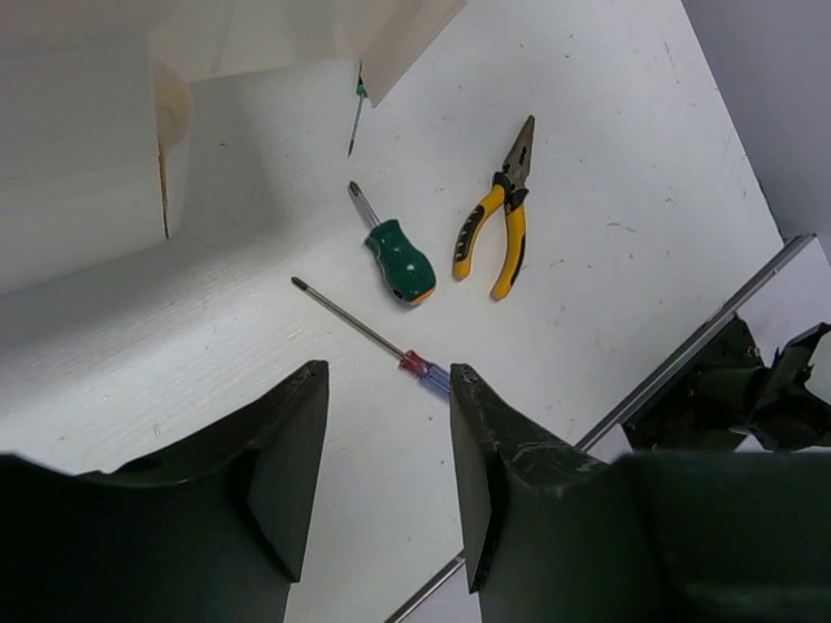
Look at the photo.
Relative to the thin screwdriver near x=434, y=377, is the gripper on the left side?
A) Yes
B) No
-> A) Yes
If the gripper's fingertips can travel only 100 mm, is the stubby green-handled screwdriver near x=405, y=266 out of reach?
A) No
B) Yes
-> B) Yes
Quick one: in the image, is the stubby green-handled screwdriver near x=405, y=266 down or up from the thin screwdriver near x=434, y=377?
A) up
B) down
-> A) up
